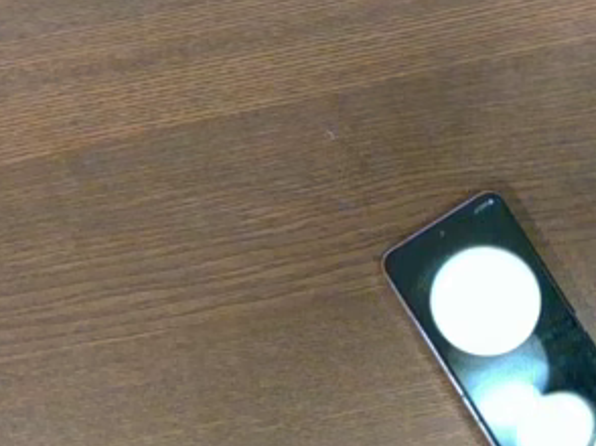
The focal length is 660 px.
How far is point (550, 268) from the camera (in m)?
0.345
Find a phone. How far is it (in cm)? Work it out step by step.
Position in the image: (528, 369)
Edges: (463, 396), (579, 322)
Size in pixels = sqrt((579 - 463)^2 + (396 - 322)^2) = 138 px
Real size: about 7.1 cm
Distance = focal length * real size / size in pixels = 660 * 7.1 / 138 = 34.0 cm
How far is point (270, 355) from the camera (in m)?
0.347
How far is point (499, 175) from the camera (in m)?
0.346
